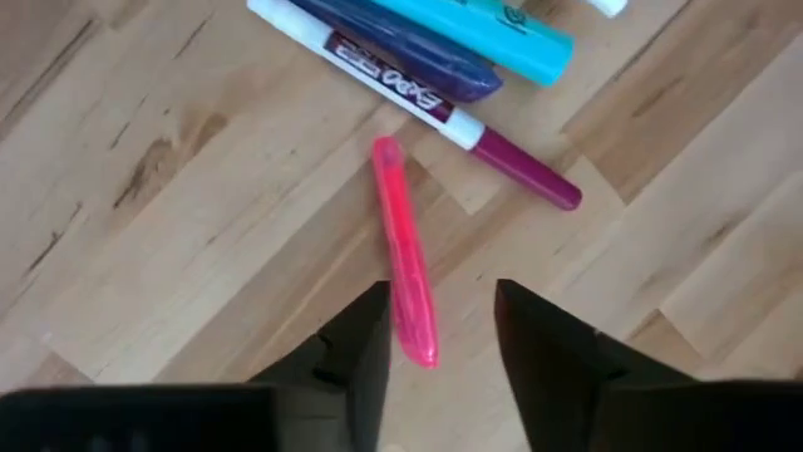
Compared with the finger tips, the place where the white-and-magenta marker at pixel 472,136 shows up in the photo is higher.
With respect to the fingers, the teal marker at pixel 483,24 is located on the right.
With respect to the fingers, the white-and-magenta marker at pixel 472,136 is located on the right.
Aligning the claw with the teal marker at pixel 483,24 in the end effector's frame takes 1.4 cm to the right and 7.1 cm up.
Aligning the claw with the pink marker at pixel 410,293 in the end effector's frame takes 0.9 cm to the left and 2.4 cm down.
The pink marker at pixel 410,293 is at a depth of 15.8 cm.
